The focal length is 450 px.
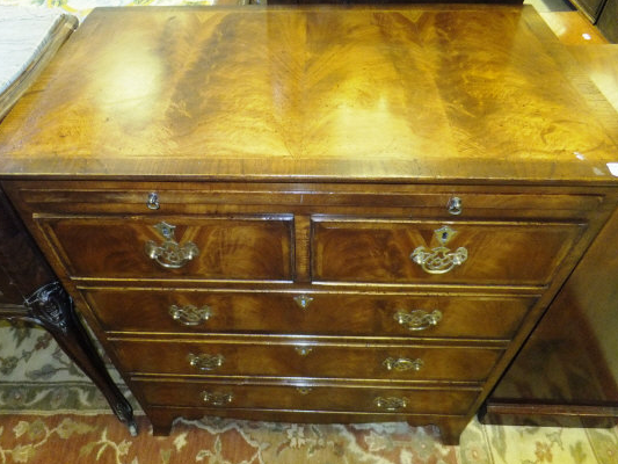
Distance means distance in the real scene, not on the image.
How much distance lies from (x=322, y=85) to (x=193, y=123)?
9.4 inches

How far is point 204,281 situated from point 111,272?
0.17 m

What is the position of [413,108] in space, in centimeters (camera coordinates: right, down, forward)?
(17, -20, 75)

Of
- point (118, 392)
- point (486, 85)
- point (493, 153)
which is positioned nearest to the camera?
point (493, 153)

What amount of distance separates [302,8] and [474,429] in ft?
4.18

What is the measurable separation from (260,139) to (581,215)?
1.68 feet

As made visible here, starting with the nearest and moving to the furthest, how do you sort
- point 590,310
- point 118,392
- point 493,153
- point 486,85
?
point 493,153
point 486,85
point 590,310
point 118,392

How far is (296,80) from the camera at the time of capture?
0.81m

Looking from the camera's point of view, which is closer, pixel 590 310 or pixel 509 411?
pixel 590 310

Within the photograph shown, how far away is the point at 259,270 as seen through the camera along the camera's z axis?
0.82m

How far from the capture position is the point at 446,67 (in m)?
0.84

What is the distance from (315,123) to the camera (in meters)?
0.72

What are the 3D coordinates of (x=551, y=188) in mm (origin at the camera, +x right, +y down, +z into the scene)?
(353, -63, 673)

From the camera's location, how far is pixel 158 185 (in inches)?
26.5

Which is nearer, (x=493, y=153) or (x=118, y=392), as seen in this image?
(x=493, y=153)

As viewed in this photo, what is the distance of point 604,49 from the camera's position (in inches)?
41.3

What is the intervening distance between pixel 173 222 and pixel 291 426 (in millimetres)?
917

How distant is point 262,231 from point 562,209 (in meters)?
0.47

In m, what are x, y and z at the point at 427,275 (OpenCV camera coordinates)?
(0.21, 0.08, 0.82)

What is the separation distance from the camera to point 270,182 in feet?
2.20

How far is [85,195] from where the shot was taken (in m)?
0.69

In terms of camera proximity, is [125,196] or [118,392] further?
[118,392]

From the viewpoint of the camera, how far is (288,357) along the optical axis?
3.43ft
